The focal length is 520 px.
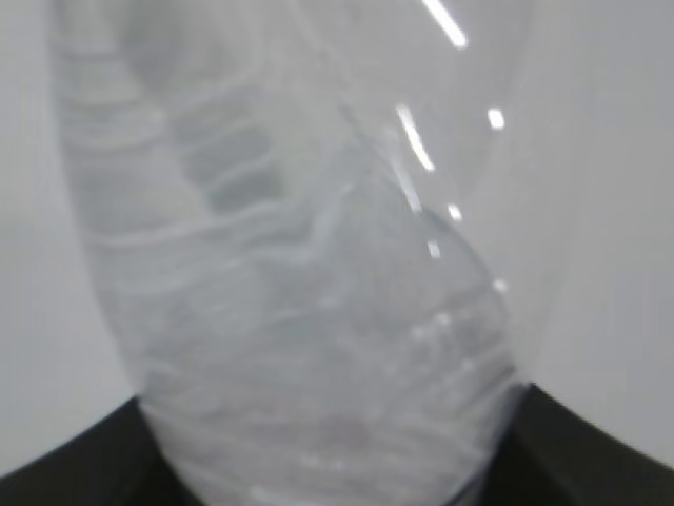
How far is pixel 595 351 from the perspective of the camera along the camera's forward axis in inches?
13.54

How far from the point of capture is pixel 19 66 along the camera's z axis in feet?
1.368

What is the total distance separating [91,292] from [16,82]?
0.585 feet

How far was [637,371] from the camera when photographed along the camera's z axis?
0.336m

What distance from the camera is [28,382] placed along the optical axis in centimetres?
32.0

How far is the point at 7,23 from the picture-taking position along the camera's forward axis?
1.384ft

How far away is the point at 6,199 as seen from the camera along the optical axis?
0.367 metres

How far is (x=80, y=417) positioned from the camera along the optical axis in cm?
34.1

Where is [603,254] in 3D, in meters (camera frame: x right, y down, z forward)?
(0.175, 0.014, 0.344)

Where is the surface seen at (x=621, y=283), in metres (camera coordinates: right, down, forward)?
(0.185, 0.032, 0.341)

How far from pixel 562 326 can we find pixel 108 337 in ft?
1.072

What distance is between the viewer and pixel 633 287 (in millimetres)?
339

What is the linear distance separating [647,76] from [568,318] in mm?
167

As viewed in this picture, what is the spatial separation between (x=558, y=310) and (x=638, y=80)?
0.160m

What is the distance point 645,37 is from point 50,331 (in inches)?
17.31

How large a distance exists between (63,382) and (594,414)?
0.349m

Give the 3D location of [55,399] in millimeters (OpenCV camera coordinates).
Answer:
(-181, 105, 331)

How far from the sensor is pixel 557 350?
34.8 cm
